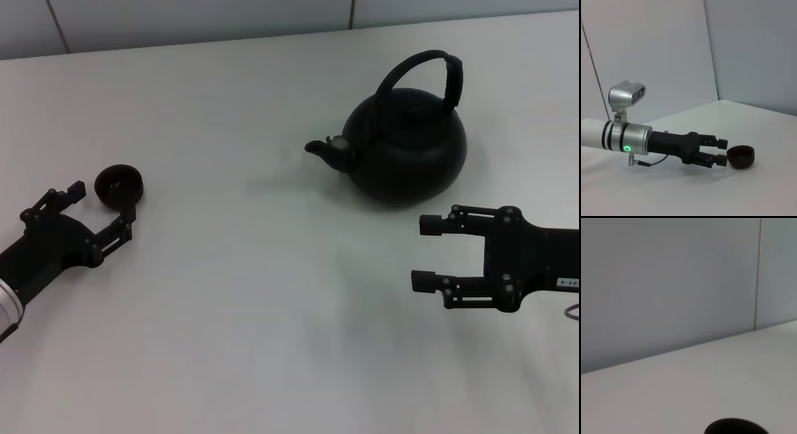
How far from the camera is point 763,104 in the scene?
83.8cm

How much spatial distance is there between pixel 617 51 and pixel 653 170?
43.2cm

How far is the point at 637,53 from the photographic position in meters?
0.86

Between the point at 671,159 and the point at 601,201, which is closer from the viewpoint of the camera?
the point at 601,201

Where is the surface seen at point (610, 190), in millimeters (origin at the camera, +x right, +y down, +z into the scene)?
(-150, 156, 518)

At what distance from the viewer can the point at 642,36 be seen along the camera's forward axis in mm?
859

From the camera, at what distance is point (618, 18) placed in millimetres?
819

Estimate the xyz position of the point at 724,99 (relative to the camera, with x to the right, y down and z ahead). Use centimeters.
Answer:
(13.1, -3.2, 100.9)

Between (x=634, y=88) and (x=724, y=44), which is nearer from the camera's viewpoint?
(x=634, y=88)

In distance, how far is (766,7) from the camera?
714 millimetres

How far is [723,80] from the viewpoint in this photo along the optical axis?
3.211 ft

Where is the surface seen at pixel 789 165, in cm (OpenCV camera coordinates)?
(17.9, 10.3, 49.1)

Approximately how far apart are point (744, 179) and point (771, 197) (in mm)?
66

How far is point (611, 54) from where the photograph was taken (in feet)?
2.72

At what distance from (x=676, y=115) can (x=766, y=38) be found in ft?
1.25

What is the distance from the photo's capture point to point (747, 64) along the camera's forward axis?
84.5 centimetres

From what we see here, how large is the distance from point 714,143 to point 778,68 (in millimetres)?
326

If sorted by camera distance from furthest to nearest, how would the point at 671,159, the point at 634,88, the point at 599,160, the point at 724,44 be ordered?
the point at 724,44 → the point at 599,160 → the point at 671,159 → the point at 634,88

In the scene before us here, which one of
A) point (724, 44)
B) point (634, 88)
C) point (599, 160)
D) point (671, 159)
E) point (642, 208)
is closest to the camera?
point (642, 208)

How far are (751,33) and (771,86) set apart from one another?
6.42 inches

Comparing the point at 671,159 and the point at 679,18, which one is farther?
the point at 679,18

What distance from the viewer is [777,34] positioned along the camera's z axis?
71.3cm

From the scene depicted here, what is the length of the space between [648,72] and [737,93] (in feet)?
1.01
